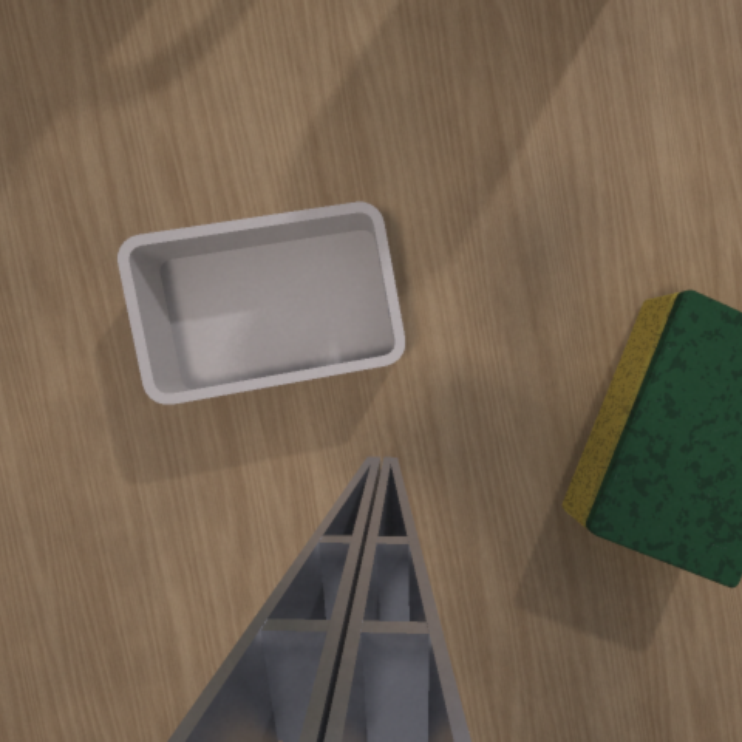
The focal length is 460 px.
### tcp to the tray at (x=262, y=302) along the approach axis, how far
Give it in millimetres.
98 millimetres

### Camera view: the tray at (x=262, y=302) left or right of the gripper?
Left

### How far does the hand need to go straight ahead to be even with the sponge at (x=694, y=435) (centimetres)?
7.4 centimetres

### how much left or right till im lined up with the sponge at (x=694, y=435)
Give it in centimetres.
10.9 centimetres to the right

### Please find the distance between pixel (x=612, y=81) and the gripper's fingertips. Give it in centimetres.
20.1 centimetres

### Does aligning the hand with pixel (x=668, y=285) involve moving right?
Yes

